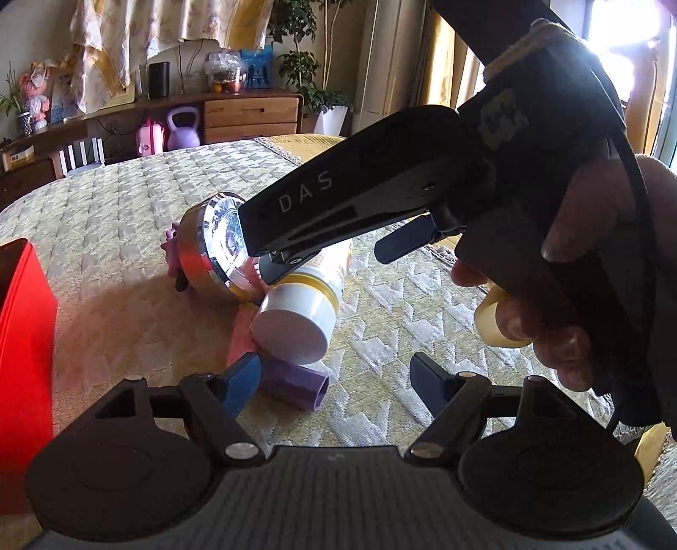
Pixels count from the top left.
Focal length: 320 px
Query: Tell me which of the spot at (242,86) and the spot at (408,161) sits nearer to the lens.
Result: The nearer one is the spot at (408,161).
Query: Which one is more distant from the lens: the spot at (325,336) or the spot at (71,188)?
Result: I'd go with the spot at (71,188).
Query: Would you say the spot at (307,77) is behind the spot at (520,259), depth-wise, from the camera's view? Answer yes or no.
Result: yes
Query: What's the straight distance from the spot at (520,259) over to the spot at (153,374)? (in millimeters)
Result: Looks like 193 mm.
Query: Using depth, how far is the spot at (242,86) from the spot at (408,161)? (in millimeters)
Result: 1766 mm or so.
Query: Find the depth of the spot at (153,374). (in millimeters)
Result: Close to 161 mm.
